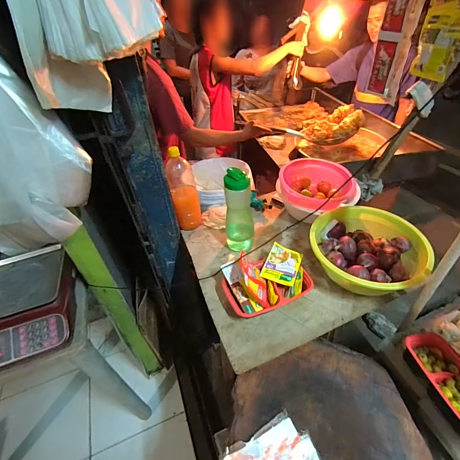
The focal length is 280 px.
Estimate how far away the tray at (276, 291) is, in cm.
72.3
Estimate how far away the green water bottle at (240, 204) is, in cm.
80.9
